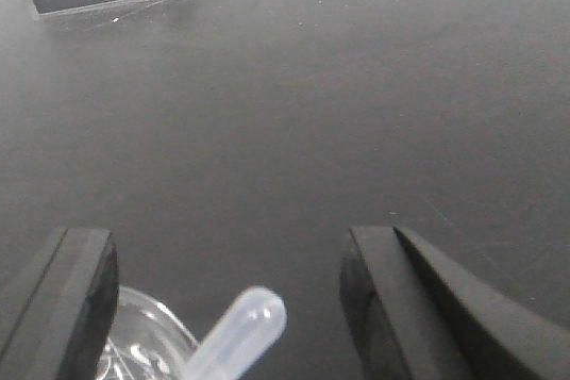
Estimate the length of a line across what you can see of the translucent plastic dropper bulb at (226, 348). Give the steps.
Physical size: about 1.2 cm
Opposite edges: (209, 334), (249, 367)
Apparent size = sqrt((249 - 209)^2 + (367 - 334)^2) = 52 px
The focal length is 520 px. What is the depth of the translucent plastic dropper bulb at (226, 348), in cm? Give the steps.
Depth = focal length * physical size / apparent size = 520 * 1.2 / 52 = 12.0 cm
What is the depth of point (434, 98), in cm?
34.4
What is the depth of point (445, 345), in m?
0.079
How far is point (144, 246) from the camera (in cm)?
29.0
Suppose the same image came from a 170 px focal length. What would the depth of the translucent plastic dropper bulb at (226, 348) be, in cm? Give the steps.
Depth = focal length * physical size / apparent size = 170 * 1.2 / 52 = 3.9 cm
